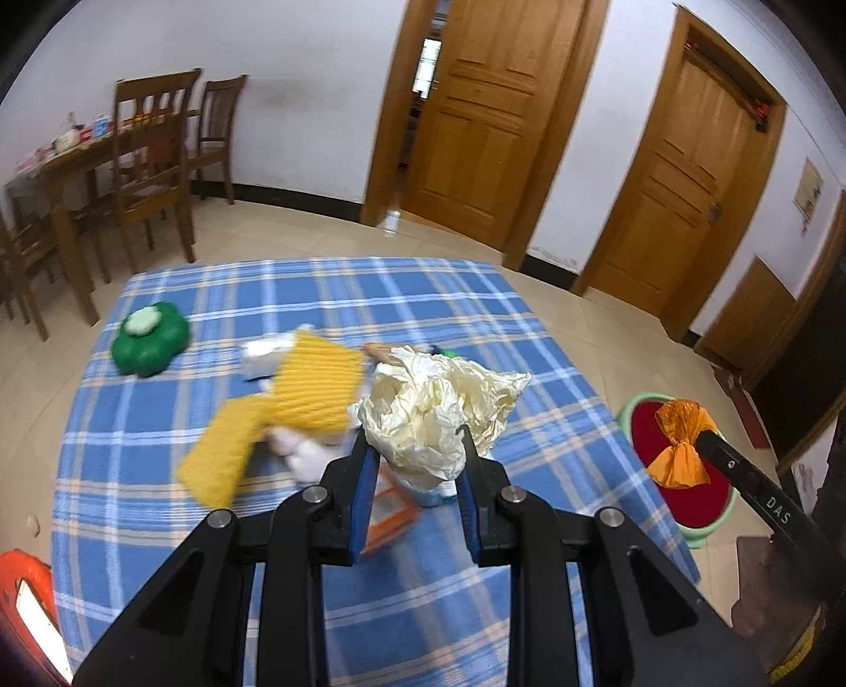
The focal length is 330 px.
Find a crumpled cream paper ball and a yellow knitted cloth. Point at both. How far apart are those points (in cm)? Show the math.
Crumpled cream paper ball: pixel (439, 407), depth ≈ 10.0 cm
Yellow knitted cloth: pixel (296, 402), depth ≈ 18.7 cm
Difference across the image ≈ 8.2 cm
Depth difference = 18.7 - 10.0 = 8.7 cm
Straight-line distance = √(difference across the image² + depth difference²) = √(8.2² + 8.7²) = 12.0 cm
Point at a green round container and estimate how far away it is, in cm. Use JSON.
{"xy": [151, 339], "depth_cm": 22.7}
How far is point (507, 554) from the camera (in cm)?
6.3
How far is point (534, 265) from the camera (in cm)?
174.3
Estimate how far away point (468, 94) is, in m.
1.469
